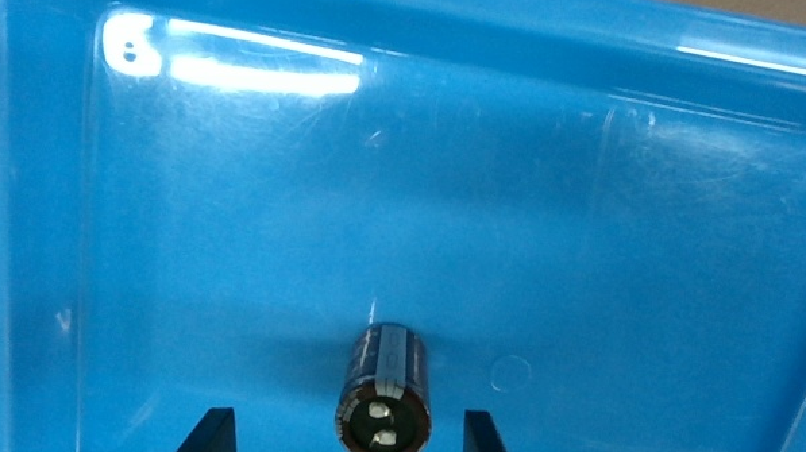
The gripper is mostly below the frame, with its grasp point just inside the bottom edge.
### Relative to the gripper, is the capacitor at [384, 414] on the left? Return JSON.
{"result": false}

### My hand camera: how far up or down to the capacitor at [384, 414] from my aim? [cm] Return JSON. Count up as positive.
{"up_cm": 1.2}

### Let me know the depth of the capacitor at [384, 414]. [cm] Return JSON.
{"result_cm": 16.3}

